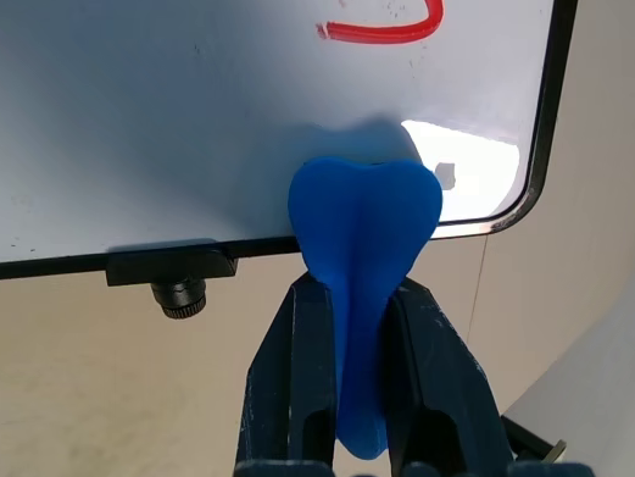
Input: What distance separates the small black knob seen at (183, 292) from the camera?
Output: Roughly 5.5 inches from the viewpoint.
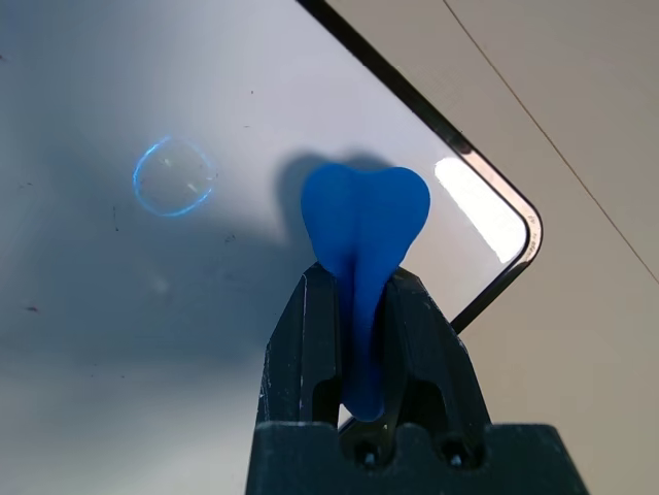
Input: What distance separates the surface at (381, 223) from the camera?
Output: Roughly 4.1 inches from the viewpoint.
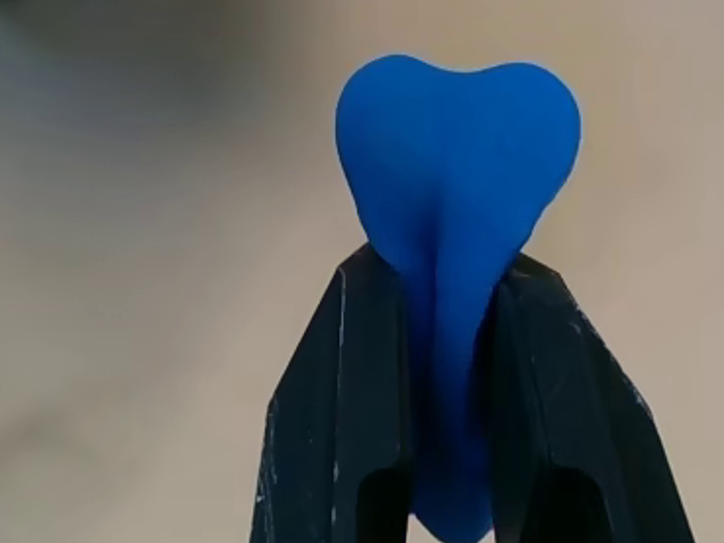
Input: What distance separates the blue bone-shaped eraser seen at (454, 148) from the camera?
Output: Roughly 4.1 inches from the viewpoint.
